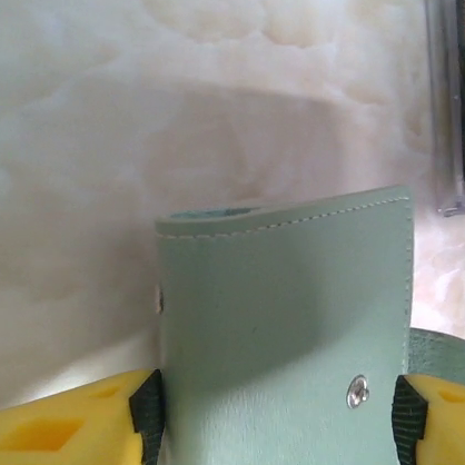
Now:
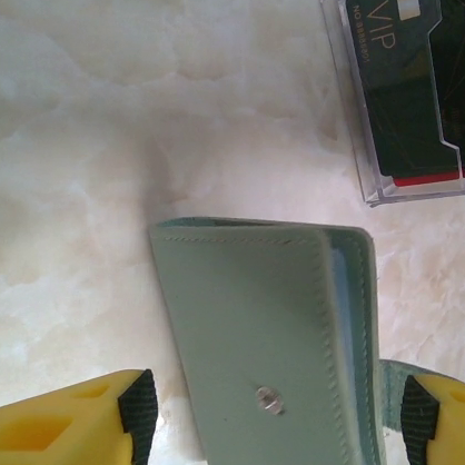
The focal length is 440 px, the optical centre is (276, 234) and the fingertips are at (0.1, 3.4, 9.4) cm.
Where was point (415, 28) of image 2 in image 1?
out of view
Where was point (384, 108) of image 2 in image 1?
out of view
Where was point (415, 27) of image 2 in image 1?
out of view
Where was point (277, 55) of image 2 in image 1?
[372, 24]
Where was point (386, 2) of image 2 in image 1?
out of view
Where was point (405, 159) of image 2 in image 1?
out of view
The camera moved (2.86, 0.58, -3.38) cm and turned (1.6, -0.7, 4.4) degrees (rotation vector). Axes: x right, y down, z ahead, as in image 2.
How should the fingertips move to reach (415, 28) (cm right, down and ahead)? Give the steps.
Same point in image 1: out of view, so can't triangulate
Depth ≈ 18.8 cm
Right of the camera = (x − centre x) × depth ÷ focal length = (415 − 276) × 18.8 ÷ 440 = 5.9 cm
Down from the camera = (y − centre y) × depth ÷ focal length = (28 − 234) × 18.8 ÷ 440 = -8.8 cm
Offset = (right, down, depth) − fingertips = (5.9, -8.8, 18.8) − (0.1, 3.4, 9.4) = (5.8, -12.2, 9.4) cm
Between the fingers? no
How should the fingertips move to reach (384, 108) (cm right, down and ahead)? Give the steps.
Same point in image 1: out of view, so can't triangulate
Depth ≈ 20.8 cm
Right of the camera = (x − centre x) × depth ÷ focal length = (384 − 276) × 20.8 ÷ 440 = 5.1 cm
Down from the camera = (y − centre y) × depth ÷ focal length = (108 − 234) × 20.8 ÷ 440 = -6.0 cm
Offset = (right, down, depth) − fingertips = (5.1, -6.0, 20.8) − (0.1, 3.4, 9.4) = (5.0, -9.4, 11.4) cm
Between the fingers? no
